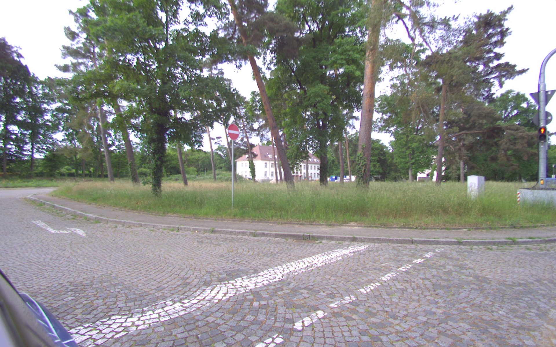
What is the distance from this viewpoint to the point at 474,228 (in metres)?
8.59

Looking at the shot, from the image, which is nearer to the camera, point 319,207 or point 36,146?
point 319,207

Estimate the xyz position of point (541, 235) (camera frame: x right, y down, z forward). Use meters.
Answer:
(7.28, 1.66, 7.86)

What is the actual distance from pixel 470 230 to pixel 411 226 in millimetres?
1638

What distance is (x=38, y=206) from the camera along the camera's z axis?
16105 mm

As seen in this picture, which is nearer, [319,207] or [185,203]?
[319,207]

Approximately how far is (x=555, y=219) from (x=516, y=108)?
9071cm

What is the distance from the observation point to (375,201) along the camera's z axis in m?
9.41

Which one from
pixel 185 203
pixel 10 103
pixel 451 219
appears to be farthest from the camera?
pixel 10 103

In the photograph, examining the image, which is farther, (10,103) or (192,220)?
(10,103)

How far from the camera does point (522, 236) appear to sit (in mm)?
7731

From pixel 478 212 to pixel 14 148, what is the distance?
84.8m

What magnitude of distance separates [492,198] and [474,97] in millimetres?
3648

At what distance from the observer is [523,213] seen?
947 cm

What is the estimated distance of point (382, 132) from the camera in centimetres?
1472

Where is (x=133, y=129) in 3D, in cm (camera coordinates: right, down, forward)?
(-726, -217, 1490)

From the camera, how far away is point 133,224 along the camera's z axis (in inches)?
375

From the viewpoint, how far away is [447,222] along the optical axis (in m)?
8.72

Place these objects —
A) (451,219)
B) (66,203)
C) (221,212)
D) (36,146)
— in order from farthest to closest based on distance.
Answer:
(36,146)
(66,203)
(221,212)
(451,219)

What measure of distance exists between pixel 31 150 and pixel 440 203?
281 feet

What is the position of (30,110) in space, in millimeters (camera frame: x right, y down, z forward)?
(-53203, -13290, 63221)

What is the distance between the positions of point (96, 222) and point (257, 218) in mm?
5800

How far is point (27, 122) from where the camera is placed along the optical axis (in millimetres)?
63804
